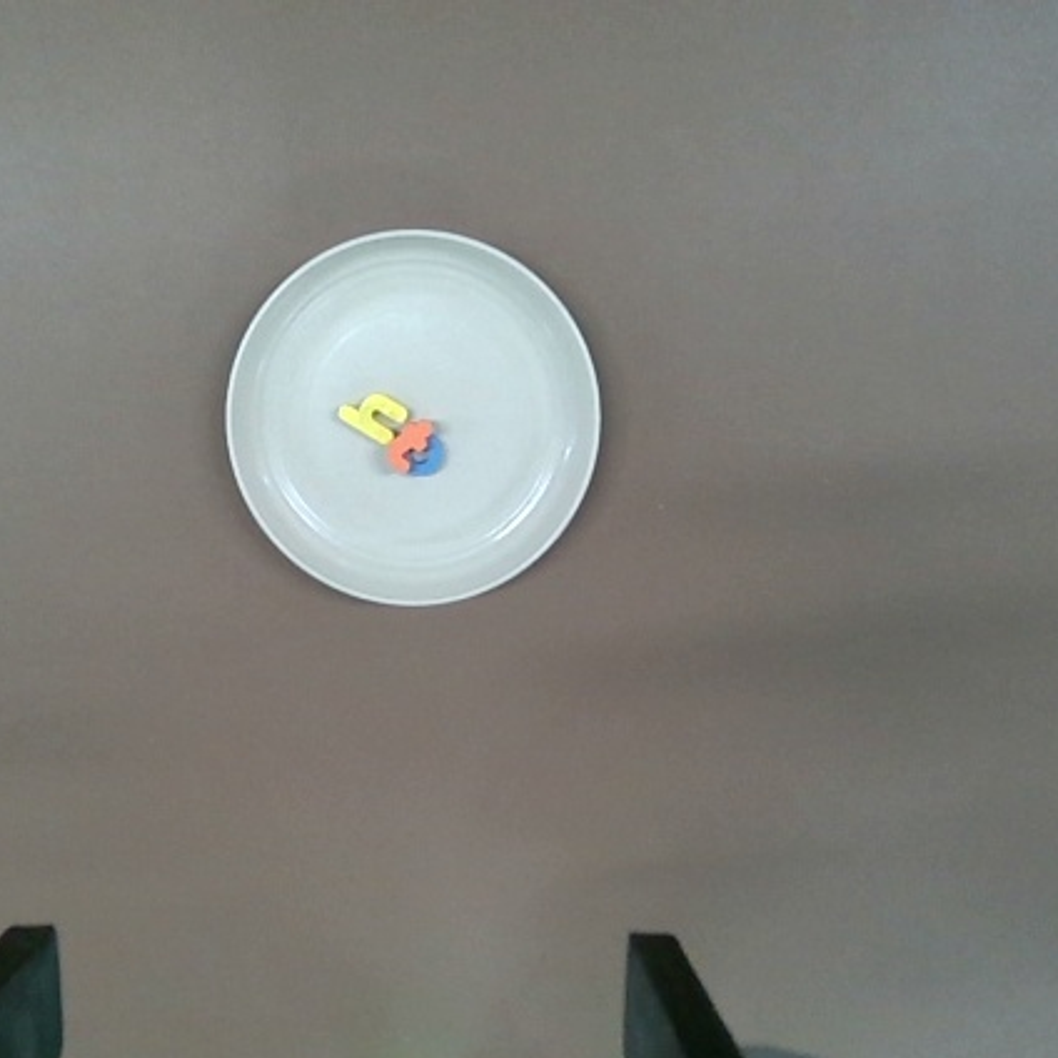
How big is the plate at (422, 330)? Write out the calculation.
Actual span ≈ 19.9 cm
Edge pixels: (414, 230), (414, 605)
Apparent span = 605 − 230 = 375 px
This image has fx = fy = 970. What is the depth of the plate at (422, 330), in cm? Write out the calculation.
Distance from the camera = focal length × actual span ÷ apparent span = 970 × 19.9 ÷ 375 = 51.5 cm
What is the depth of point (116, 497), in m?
0.554
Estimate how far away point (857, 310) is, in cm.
51.1
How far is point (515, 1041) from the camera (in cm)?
66.5
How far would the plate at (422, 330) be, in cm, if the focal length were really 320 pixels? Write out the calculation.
Distance from the camera = focal length × actual span ÷ apparent span = 320 × 19.9 ÷ 375 = 17.0 cm
